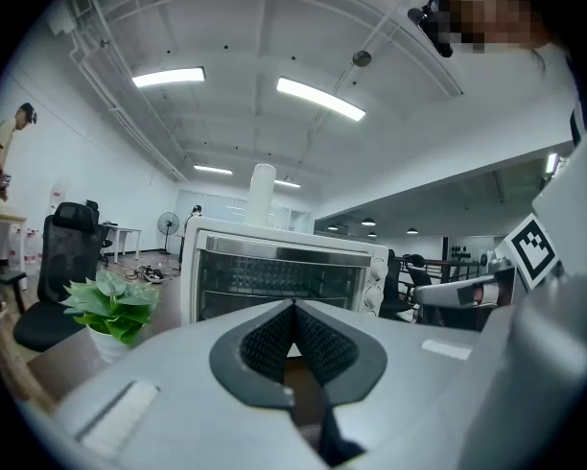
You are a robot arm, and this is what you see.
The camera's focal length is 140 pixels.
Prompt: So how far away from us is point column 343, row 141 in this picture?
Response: 2.98 metres

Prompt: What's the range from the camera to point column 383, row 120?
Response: 2.09 metres

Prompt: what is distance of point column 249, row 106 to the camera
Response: 2.34 metres

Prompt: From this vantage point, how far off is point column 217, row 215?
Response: 4.38 metres

